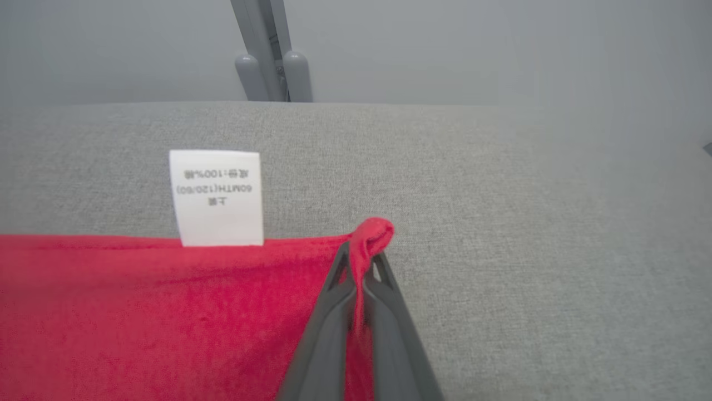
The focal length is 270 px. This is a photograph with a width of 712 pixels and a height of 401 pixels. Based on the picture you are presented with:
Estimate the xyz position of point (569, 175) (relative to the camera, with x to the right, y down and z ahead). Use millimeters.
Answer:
(137, -29, 171)

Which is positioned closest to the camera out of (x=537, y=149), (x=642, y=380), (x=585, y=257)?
(x=642, y=380)

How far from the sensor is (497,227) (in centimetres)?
15.1

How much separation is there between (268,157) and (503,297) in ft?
0.50

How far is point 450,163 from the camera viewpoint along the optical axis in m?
0.17

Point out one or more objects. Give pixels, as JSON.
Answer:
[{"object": "white care label", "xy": [216, 197]}]

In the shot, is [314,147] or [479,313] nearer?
[479,313]

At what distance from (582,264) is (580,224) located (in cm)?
2.6

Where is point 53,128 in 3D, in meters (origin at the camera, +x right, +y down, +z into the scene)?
(-0.209, -0.064, 0.181)

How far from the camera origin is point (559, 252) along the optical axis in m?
0.14

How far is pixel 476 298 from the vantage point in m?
0.13

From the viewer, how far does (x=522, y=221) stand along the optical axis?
0.15 meters

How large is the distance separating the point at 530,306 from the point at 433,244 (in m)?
0.05

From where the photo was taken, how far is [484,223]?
0.15 meters

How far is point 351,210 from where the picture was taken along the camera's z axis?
0.507ft

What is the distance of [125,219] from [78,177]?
5.2cm

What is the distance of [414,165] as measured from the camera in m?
0.17

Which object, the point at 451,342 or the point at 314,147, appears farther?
the point at 314,147
